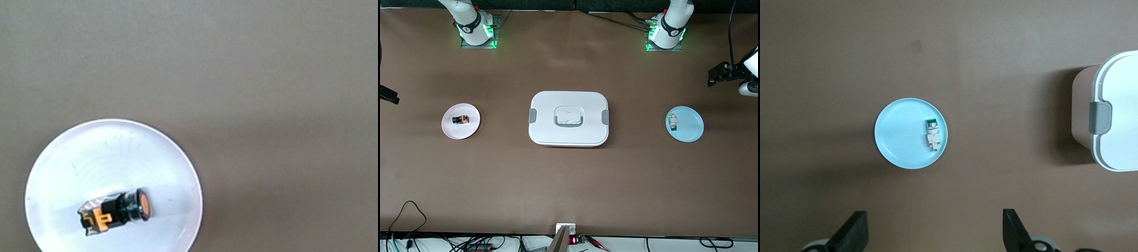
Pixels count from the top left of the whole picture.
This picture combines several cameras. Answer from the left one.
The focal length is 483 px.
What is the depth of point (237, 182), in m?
0.527
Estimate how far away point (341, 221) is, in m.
0.542
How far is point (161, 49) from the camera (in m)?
0.496
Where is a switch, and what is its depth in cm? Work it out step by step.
Pixel: (116, 210)
Opposite edges: (81, 221), (149, 201)
Apparent span = √((149 - 81)² + (221 - 201)²) = 71 px
Actual span ≈ 7.2 cm
Distance = focal length · actual span / apparent span = 483 · 7.2 / 71 = 49.0 cm
